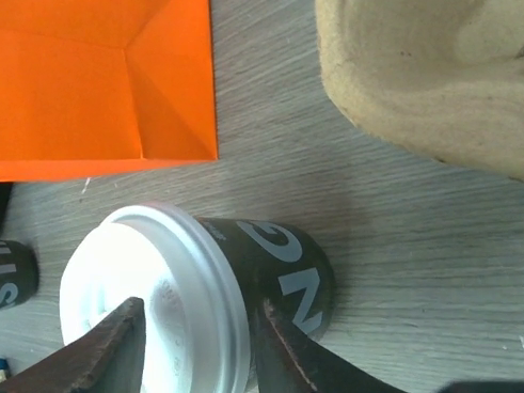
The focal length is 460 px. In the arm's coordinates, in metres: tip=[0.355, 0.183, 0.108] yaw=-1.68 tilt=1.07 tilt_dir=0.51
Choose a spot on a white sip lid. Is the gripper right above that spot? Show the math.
White sip lid: at (148, 257)
Where the gripper would land: (198, 311)
Gap right in the picture ~ -0.013 m
Gap up in the picture ~ 0.017 m
Picture right, in the arm's axes = (cos(yaw), sin(yaw)) = (cos(-1.68), sin(-1.68)) = (-0.109, -0.994)
Picture up, in the arm's axes = (-sin(yaw), cos(yaw)) = (0.994, -0.109)
Move = gap right * picture right + gap up * picture up = -0.013 * (-0.109, -0.994) + 0.017 * (0.994, -0.109) = (0.018, 0.011) m
Goal = tip + move = (0.355, 0.183) + (0.018, 0.011) = (0.373, 0.194) m
Length of the move = sqrt(0.018**2 + 0.011**2) = 0.021 m
Lined up (within 0.02 m)? 0.021 >= 0.02, so no
